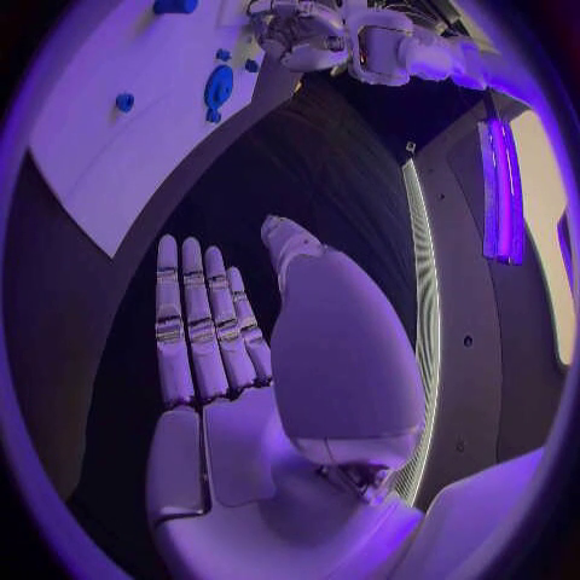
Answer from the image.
Question: Estimate the camera's range to the worktop located at x=168, y=150. Reply in plain English.
Answer: It's roughly 16.5 centimeters from the lens.

Question: What's the distance from my viewpoint to the surface at x=419, y=260? Reply in plain English.
Answer: The depth is 136.5 centimeters.

Question: Tell me the depth offset from the surface at x=151, y=175 to the surface at x=417, y=253. Reply in plain English.
Answer: Around 124.3 centimeters, I think.

Question: What's the camera depth reading for the surface at x=163, y=143? Reply in plain English.
Answer: Close to 14.7 centimeters.

Question: Tell me if the surface at x=207, y=140 is farther away than the surface at x=232, y=132.
Answer: No.

Question: what is distance of the surface at x=170, y=195 to the camera
Reply in plain English.
Answer: Around 24.2 centimeters.

Question: need distance the worktop located at x=168, y=150 to the surface at x=163, y=143
Reply in plain English.
Answer: Best guess: 1.8 centimeters.

